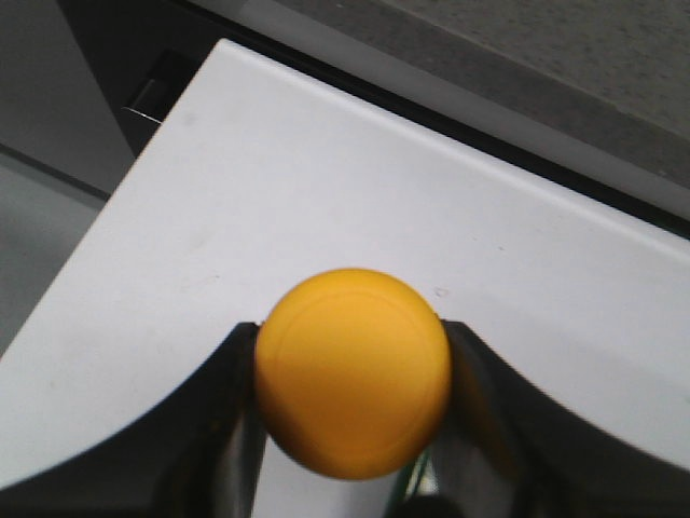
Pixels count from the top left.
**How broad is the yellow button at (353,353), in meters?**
0.038 m

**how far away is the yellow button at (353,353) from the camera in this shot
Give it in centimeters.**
10.3 cm

